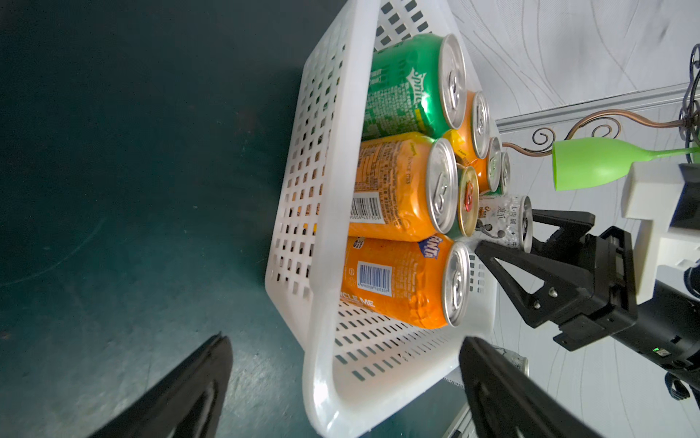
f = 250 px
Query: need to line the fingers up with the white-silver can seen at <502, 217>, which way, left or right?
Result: Right!
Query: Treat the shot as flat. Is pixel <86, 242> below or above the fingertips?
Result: Pixel <86, 242> appears above the fingertips in the shot.
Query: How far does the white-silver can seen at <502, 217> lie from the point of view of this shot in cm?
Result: I'd estimate 23.0 centimetres.
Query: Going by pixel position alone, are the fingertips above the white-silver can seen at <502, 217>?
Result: No.
